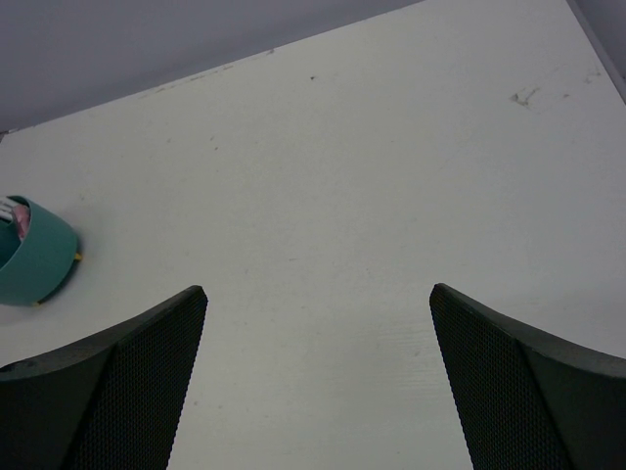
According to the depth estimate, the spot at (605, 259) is thirty-six centimetres from the camera.
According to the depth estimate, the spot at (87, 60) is seventy-three centimetres from the camera.
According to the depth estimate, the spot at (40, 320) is fifty-six centimetres from the camera.
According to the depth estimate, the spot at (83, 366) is eight centimetres from the camera.
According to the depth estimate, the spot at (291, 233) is forty-nine centimetres from the camera.
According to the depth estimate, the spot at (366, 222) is forty-six centimetres from the camera.
